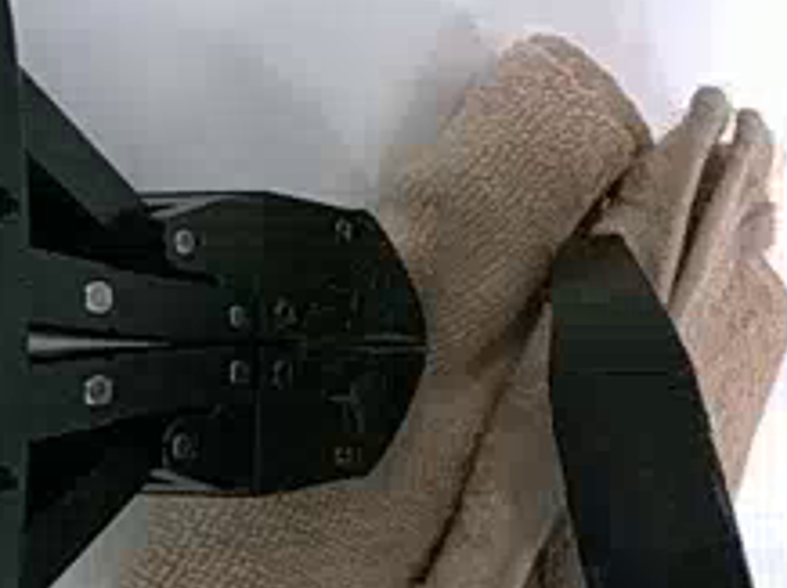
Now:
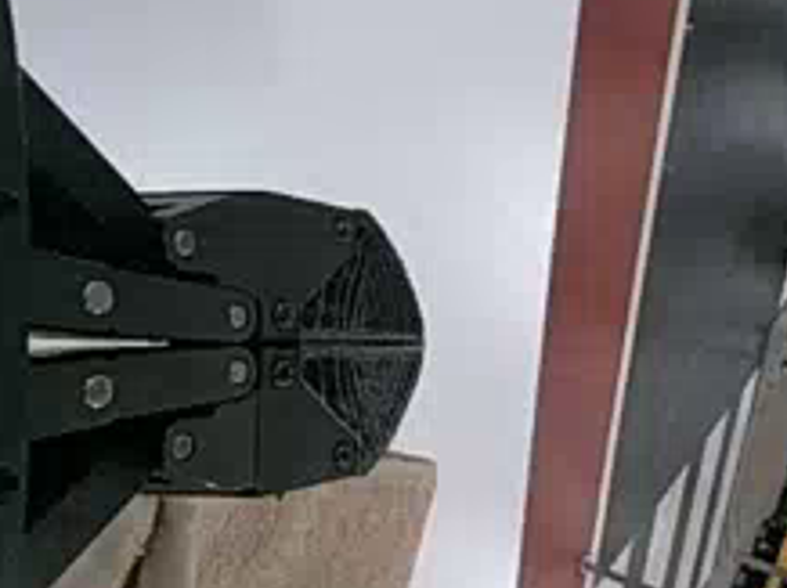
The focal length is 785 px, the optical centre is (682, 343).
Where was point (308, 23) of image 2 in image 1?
out of view
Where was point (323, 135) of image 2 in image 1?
out of view
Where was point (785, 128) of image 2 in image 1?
out of view
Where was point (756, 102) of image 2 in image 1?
out of view
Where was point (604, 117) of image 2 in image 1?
out of view
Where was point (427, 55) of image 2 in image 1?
out of view
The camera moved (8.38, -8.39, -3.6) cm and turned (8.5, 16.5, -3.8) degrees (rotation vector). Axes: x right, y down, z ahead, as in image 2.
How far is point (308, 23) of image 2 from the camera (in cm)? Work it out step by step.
Match in image 1: out of view, so can't triangulate
Depth by eye: about 27.6 cm
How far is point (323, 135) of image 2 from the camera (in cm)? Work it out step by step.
Match in image 1: out of view, so can't triangulate
Depth by eye: about 29.7 cm
